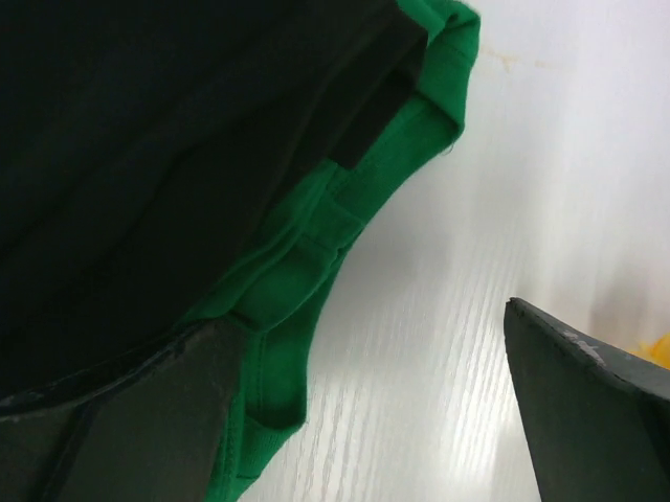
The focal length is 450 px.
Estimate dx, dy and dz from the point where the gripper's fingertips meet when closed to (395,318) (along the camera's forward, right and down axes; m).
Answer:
(0.019, 0.011, 0.006)

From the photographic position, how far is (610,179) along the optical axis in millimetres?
184

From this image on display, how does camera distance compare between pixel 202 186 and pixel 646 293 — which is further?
pixel 646 293

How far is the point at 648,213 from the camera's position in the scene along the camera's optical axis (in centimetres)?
19.0

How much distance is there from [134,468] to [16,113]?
86 mm

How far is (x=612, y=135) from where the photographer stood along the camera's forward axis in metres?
0.182

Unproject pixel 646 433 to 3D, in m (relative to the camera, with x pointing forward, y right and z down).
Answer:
(0.065, 0.048, 0.028)

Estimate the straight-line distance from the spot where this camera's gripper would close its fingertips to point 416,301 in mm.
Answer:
28

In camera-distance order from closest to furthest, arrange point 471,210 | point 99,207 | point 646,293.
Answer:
1. point 99,207
2. point 471,210
3. point 646,293

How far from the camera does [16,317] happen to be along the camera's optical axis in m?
0.119

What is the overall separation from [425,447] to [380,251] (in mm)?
81

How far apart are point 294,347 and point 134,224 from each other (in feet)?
0.197

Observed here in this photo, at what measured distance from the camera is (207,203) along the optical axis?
11.9 centimetres

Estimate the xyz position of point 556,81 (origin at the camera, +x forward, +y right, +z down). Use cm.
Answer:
(17.4, 8.9, -6.9)

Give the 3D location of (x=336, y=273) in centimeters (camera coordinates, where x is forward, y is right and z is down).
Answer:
(15.0, 0.1, 0.7)

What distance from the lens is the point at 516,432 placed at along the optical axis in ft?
0.605

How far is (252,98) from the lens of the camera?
4.53 inches

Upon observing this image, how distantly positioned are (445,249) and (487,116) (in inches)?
2.11

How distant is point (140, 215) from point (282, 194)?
0.117 feet

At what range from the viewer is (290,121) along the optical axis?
11.7 cm

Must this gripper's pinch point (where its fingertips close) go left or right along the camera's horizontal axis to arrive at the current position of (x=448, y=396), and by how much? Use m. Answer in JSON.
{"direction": "right", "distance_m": 0.033}

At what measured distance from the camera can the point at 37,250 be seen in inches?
4.56

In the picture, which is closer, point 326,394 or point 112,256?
point 112,256

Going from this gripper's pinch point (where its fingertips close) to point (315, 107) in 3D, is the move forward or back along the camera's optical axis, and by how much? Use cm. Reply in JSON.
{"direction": "back", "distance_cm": 2.8}

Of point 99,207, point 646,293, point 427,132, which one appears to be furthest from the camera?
point 646,293

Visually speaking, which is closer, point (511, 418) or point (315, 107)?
point (315, 107)

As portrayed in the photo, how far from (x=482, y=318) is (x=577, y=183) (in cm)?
7.0
